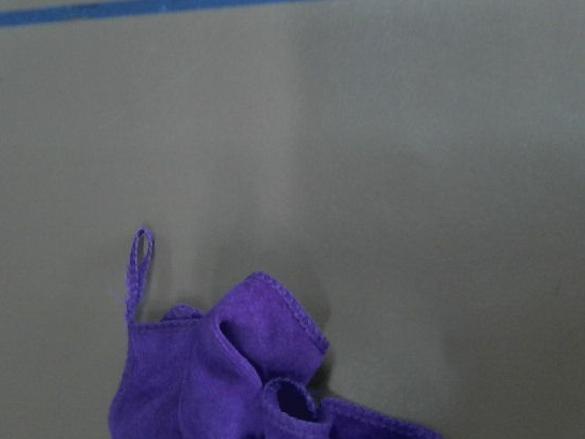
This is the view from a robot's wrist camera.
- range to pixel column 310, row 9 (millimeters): 256
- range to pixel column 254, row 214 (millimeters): 253
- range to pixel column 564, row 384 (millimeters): 218
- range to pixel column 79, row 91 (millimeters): 280
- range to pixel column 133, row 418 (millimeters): 239
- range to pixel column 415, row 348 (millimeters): 232
